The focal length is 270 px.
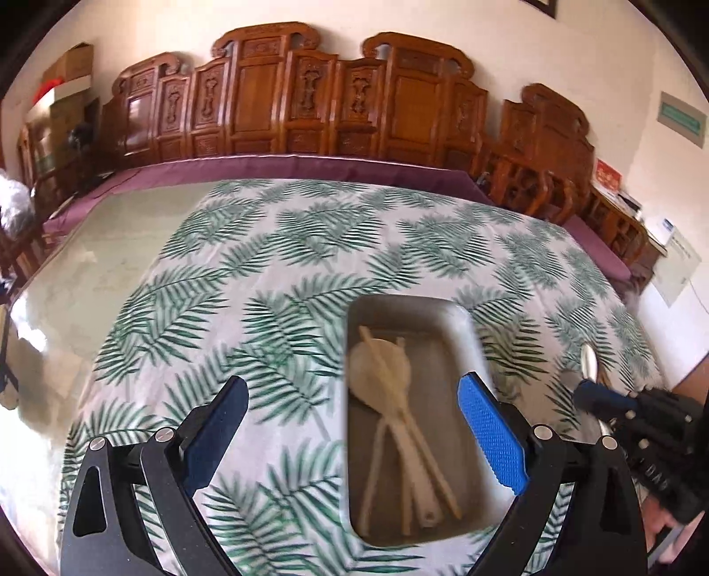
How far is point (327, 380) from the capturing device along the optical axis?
0.804ft

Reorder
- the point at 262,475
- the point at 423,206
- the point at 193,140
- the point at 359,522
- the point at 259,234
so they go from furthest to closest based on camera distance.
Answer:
the point at 193,140 → the point at 423,206 → the point at 259,234 → the point at 262,475 → the point at 359,522

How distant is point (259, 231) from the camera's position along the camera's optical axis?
0.40 m

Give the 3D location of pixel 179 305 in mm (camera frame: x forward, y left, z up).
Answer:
(280, 210, -5)

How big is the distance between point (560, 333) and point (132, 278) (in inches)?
25.10

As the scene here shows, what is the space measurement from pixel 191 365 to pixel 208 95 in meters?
1.31

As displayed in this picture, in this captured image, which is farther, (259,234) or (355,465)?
(259,234)

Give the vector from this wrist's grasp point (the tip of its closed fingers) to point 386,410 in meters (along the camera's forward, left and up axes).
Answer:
(0.091, -0.028, -0.060)

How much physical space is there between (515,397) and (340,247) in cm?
30.1

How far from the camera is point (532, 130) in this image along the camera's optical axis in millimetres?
953

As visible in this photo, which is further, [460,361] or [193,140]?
[193,140]

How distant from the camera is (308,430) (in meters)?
0.21

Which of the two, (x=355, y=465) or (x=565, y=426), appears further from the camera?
(x=565, y=426)

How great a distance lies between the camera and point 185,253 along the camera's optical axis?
34.9 cm

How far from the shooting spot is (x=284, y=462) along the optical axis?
7.33 inches

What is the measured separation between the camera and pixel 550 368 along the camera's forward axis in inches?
10.80

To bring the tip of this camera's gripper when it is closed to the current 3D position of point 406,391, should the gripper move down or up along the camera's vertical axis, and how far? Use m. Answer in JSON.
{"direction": "down", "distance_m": 0.044}

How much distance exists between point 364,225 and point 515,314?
0.28 meters

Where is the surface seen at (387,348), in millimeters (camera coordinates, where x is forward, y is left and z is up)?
(239, -30, -42)

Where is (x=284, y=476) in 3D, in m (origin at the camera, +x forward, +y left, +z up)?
(0.178, 0.055, -0.138)

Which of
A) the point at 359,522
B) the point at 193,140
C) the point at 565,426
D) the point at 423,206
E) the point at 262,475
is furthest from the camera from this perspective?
the point at 193,140

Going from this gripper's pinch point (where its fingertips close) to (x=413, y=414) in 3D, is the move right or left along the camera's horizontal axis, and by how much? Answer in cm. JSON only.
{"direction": "right", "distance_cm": 5.3}

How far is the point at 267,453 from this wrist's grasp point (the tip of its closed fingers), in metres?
0.13

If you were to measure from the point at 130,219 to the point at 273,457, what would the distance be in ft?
1.82

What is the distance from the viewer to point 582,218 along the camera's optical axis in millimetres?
1120

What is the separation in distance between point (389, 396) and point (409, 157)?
1.14 metres

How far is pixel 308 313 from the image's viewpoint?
29.9cm
